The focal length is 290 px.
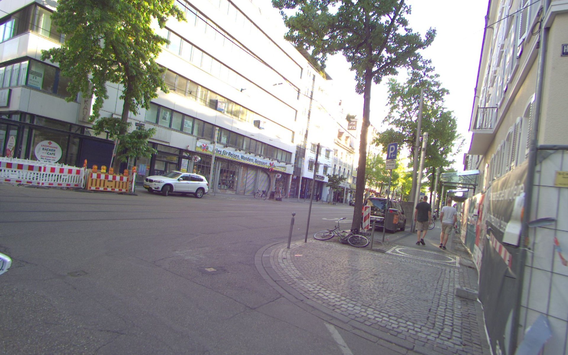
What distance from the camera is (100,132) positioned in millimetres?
17276

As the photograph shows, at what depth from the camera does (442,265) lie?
7787mm

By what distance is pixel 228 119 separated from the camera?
31.2 meters

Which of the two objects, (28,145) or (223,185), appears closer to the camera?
(28,145)

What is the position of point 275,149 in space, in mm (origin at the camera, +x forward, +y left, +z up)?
(41068, 1393, 4803)

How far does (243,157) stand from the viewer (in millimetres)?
33675

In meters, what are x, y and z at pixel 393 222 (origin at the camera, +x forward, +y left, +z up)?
(10.17, -3.77, -1.24)

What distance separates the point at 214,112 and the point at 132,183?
13.9 m

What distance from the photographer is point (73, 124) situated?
63.2ft

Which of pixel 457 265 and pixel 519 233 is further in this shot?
pixel 457 265

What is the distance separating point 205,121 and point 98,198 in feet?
55.7

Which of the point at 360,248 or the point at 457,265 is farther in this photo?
the point at 360,248

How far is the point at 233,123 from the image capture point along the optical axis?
31884 mm

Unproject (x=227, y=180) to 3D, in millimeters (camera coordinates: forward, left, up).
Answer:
(36157, 7188, 556)

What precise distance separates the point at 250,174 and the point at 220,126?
26.9 feet

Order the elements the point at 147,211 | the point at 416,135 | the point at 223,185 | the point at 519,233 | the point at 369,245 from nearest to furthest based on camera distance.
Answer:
the point at 519,233 < the point at 369,245 < the point at 147,211 < the point at 416,135 < the point at 223,185

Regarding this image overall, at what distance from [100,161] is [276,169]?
74.1ft

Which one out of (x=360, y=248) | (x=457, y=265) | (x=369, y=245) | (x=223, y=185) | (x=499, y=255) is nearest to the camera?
(x=499, y=255)

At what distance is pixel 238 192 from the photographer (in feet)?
114

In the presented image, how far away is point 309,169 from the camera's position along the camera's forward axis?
49.5 metres

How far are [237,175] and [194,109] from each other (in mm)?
9679

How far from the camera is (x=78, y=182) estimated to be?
51.9ft

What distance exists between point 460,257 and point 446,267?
2.29m
